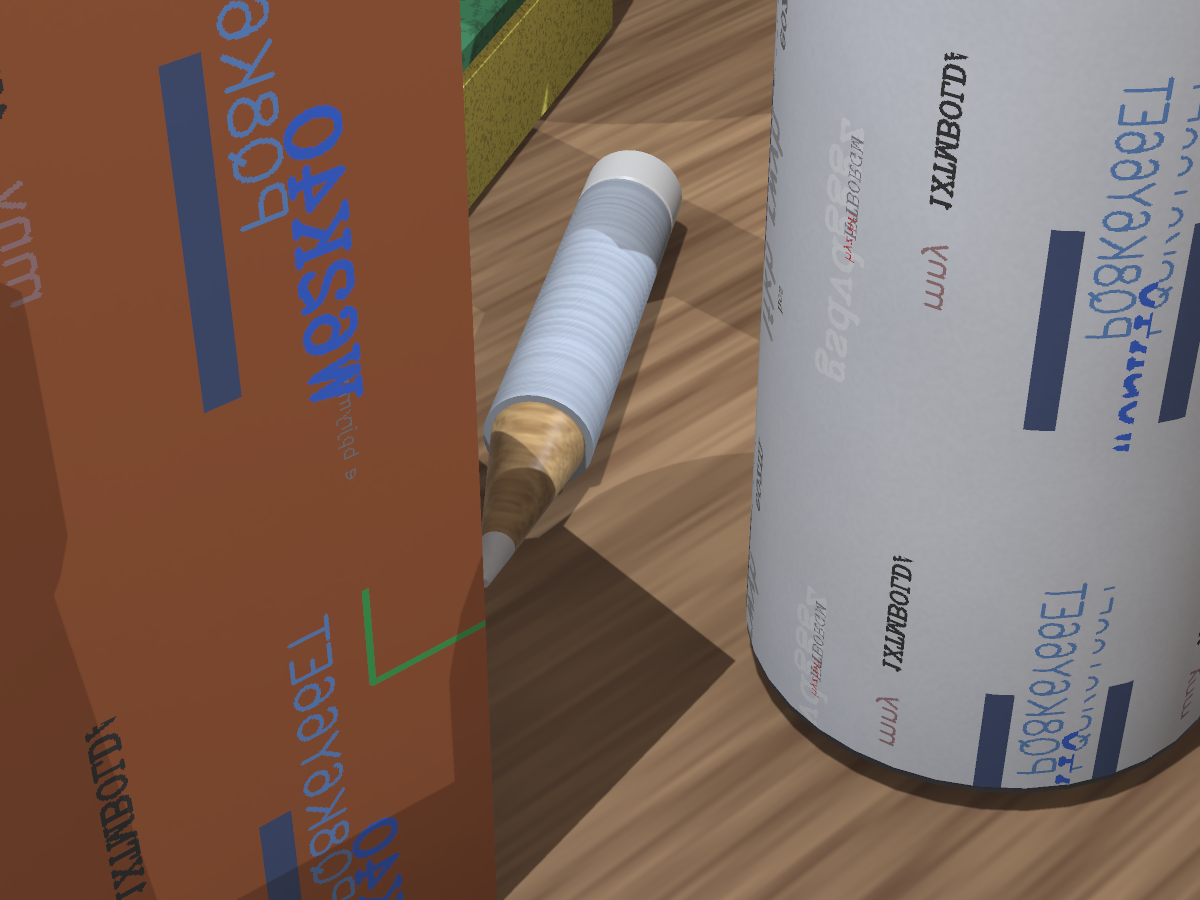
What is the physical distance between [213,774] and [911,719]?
96 millimetres

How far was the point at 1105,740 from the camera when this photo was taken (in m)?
0.290

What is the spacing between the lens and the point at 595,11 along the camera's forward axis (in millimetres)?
456

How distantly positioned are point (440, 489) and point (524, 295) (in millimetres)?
157

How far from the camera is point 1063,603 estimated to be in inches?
10.77

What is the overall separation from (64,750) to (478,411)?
15.3 centimetres

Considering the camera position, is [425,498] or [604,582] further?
[604,582]

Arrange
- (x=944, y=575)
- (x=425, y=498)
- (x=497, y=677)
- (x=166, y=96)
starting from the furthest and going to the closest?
(x=497, y=677), (x=944, y=575), (x=425, y=498), (x=166, y=96)

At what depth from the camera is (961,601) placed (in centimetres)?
27.5

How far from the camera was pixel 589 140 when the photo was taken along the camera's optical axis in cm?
43.6

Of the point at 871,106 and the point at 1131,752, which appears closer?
the point at 871,106

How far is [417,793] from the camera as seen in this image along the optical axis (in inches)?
10.30

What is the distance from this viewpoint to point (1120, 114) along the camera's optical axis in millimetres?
233

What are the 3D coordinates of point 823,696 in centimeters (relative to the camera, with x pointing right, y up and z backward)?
(2.9, -3.2, -29.7)

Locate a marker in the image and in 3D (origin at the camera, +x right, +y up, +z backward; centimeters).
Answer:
(574, 346), at (-0.4, 1.6, -35.1)

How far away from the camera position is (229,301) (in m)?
0.208

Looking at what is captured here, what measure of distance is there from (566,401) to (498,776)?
65 mm

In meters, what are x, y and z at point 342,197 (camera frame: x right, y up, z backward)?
(-0.024, 0.023, -0.210)
